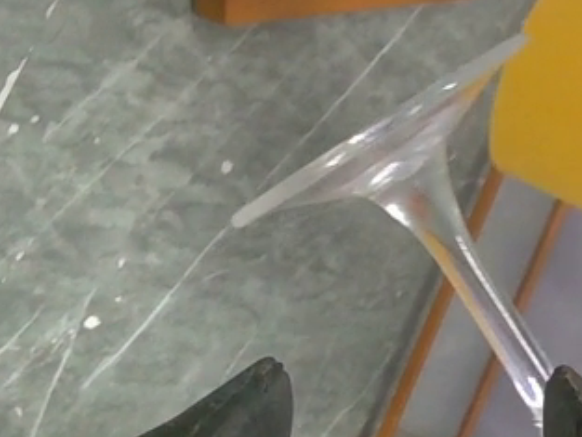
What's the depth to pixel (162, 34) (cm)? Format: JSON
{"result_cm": 34.8}

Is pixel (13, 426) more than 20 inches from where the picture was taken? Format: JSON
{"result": false}

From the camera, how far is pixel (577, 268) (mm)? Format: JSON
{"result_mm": 763}

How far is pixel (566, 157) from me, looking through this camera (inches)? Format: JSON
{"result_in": 8.5}

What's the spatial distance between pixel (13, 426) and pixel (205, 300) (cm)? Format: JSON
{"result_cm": 10.8}

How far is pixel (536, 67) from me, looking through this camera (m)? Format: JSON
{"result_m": 0.213}

